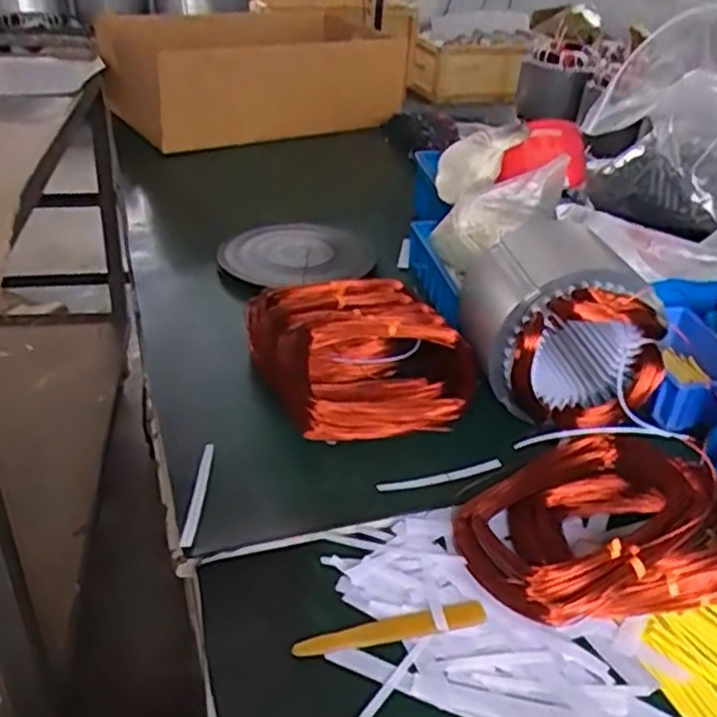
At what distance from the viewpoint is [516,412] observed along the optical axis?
646mm

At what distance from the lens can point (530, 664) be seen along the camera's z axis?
474 millimetres

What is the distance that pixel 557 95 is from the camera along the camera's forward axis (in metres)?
1.527

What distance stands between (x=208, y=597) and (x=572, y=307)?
0.355m

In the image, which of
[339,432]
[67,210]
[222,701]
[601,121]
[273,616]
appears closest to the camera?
[222,701]

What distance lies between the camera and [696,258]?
27.91 inches

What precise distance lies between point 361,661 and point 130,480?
1.433 m

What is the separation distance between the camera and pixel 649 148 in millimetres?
844

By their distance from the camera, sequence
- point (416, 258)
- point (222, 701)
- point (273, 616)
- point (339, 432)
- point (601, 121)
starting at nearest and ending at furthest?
point (222, 701) < point (273, 616) < point (339, 432) < point (601, 121) < point (416, 258)

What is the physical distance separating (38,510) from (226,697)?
1388mm

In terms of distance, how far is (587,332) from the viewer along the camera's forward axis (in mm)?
621

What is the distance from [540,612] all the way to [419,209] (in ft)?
2.090

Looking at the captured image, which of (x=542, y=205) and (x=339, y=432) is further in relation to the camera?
(x=542, y=205)

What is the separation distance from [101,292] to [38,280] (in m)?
0.306

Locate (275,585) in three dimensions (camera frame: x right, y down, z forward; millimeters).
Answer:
(-58, 157, 510)

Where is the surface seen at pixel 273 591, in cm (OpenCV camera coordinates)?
(-5.9, 16.0, 50.6)

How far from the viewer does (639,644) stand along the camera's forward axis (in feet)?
1.615

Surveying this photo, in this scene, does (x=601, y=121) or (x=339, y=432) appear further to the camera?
(x=601, y=121)

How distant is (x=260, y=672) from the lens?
45.5 centimetres

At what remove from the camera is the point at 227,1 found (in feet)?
6.081

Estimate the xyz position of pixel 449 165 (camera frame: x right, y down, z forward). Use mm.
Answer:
(112, -240, 914)

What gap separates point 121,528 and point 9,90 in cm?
102.0

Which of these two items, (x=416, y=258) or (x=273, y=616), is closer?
(x=273, y=616)
